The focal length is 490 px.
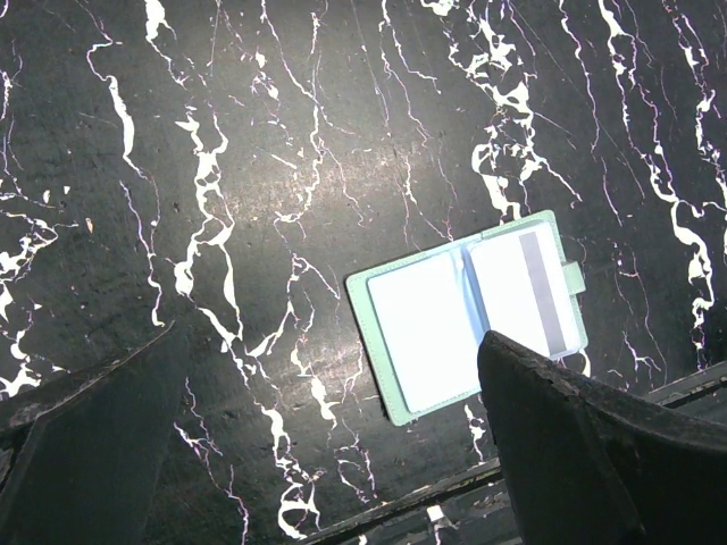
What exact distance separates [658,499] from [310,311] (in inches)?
10.27

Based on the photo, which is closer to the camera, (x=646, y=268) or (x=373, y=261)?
(x=373, y=261)

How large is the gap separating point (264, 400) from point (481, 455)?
0.158m

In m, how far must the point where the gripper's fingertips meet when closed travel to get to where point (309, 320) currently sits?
0.171

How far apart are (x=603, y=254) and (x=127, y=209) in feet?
1.092

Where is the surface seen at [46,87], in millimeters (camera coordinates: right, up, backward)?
(-188, 109, -278)

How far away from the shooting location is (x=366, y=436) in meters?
0.327

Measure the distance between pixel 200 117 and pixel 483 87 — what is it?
0.638ft

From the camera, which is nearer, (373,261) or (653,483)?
(653,483)

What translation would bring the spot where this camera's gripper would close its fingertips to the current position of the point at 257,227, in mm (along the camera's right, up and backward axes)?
(-57, 48, -160)

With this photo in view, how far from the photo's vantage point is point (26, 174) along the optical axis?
275mm

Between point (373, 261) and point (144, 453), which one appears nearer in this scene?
point (144, 453)

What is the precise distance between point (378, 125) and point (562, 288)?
0.168 meters

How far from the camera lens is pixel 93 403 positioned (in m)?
0.090

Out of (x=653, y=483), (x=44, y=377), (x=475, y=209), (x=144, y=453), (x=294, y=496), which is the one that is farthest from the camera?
(x=475, y=209)

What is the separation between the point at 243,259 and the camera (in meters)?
0.307

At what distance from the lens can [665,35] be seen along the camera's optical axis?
0.389 m

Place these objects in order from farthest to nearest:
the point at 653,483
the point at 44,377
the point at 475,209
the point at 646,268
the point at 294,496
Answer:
the point at 646,268 → the point at 475,209 → the point at 294,496 → the point at 44,377 → the point at 653,483

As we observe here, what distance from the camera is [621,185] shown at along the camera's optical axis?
14.88 inches

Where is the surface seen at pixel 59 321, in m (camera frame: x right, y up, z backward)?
(-0.180, -0.029, -0.279)

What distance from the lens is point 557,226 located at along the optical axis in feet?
1.172

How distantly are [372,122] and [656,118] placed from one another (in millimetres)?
226

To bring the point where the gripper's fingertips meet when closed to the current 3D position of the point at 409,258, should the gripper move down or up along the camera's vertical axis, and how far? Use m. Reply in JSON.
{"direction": "up", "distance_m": 0.029}

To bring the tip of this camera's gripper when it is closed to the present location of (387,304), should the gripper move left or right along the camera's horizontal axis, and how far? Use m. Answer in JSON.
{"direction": "right", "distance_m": 0.026}

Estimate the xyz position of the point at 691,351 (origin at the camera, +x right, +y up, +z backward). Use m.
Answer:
(0.255, -0.062, -0.394)

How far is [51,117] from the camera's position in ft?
0.915

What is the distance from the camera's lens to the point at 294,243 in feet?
1.034
